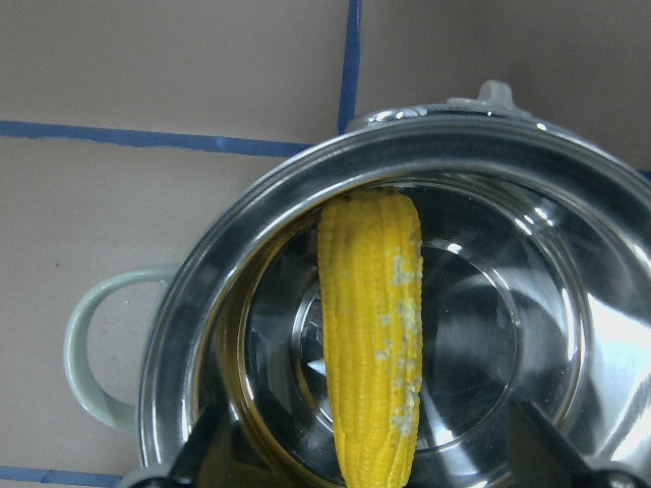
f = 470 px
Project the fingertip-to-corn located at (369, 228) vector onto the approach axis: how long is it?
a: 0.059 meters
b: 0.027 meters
a
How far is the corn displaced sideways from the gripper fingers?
right by 0.006 meters
